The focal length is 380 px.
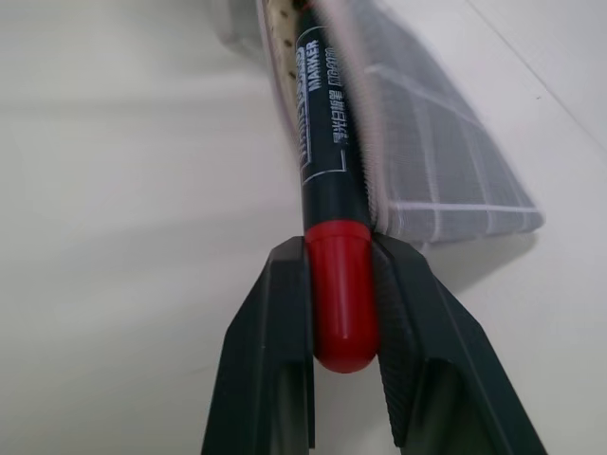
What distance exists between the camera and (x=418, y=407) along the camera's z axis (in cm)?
6.3

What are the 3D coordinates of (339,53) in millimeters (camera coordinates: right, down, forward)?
(11, -50, 108)

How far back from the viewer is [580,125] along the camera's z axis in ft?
0.860

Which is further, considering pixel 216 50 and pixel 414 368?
pixel 216 50

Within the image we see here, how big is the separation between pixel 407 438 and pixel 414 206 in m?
0.057

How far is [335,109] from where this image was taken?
0.101 metres

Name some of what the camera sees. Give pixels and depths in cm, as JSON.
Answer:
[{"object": "red marker", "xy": [332, 190], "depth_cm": 9.1}]

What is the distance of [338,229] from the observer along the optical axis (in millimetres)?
85

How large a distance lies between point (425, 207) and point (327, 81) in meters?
0.045

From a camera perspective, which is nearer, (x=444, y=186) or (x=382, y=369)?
(x=382, y=369)

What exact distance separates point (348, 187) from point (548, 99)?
0.845 ft

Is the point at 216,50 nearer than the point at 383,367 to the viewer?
No

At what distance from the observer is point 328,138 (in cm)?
9.8

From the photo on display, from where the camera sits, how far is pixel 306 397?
0.200 feet

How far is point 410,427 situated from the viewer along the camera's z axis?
66mm

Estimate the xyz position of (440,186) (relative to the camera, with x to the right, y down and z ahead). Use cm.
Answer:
(4.3, -1.2, 11.4)

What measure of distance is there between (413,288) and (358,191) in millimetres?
32

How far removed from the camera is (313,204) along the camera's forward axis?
0.299 ft
